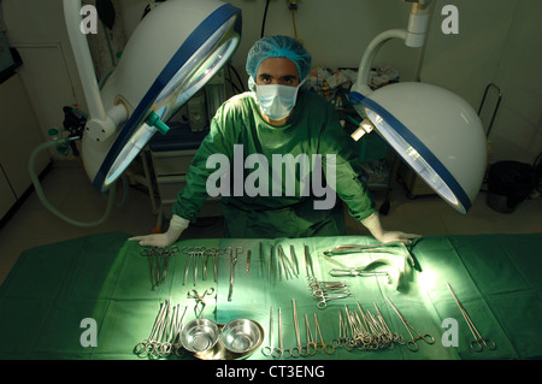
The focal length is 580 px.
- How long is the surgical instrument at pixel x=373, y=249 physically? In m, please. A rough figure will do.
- 0.3 m
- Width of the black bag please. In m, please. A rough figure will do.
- 0.3 m
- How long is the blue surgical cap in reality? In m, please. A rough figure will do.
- 0.2 m
